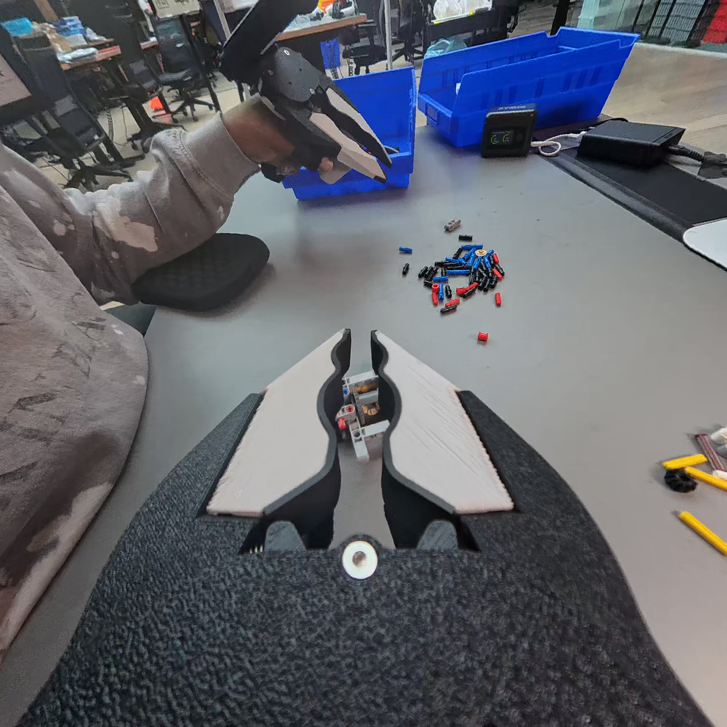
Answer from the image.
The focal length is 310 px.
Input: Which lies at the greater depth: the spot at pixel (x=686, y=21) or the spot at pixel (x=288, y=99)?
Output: the spot at pixel (x=686, y=21)
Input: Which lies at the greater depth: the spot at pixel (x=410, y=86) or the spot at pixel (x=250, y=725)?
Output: the spot at pixel (x=410, y=86)
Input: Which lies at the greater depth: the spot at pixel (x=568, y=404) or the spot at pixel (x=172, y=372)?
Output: the spot at pixel (x=172, y=372)
